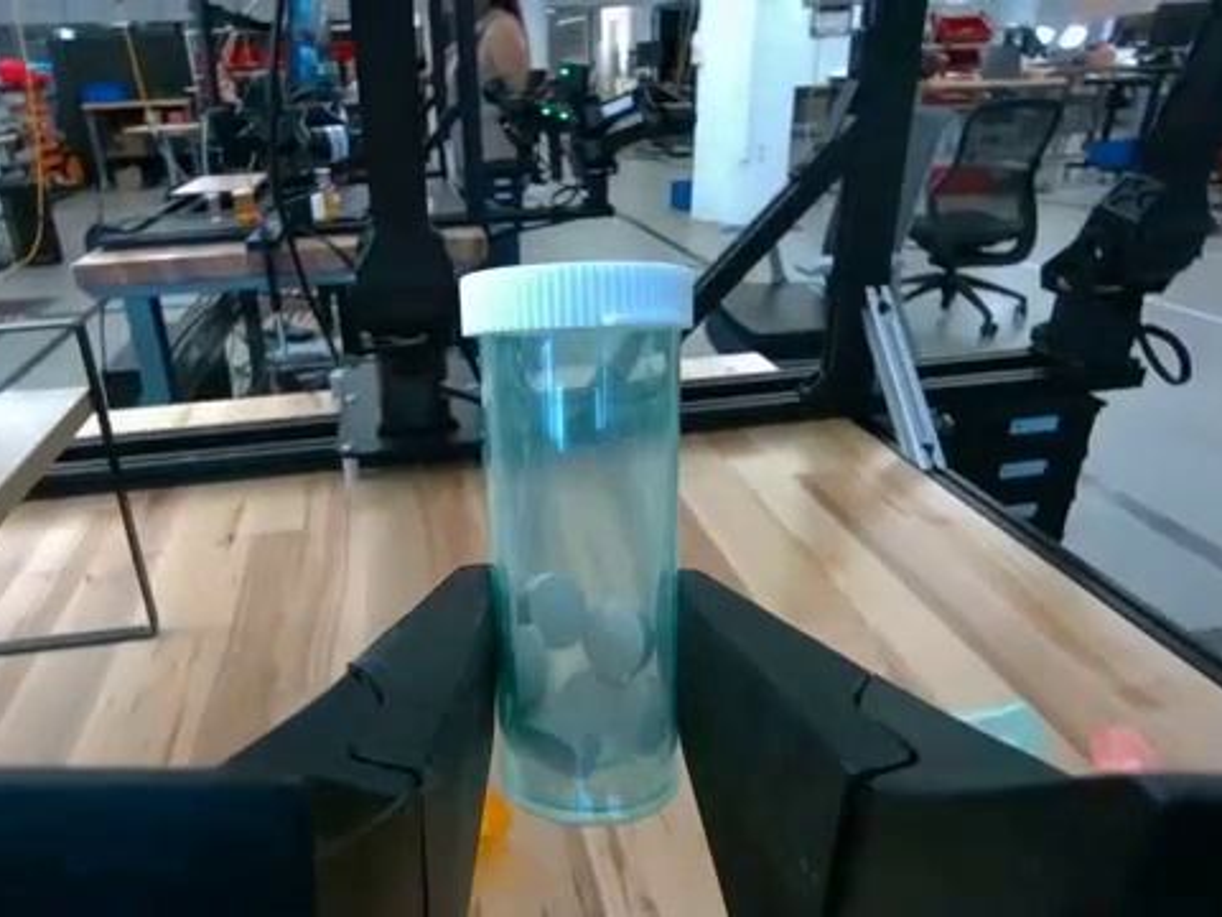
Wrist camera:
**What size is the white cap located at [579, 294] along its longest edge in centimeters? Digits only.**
2.6

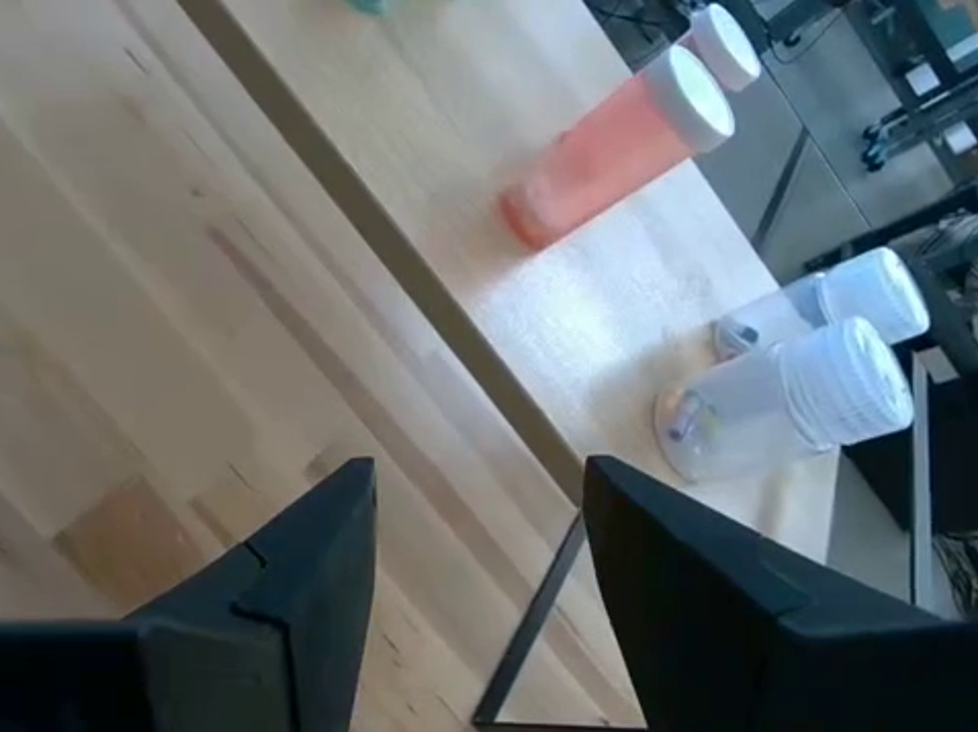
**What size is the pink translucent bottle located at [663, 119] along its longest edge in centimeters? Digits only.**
6.6

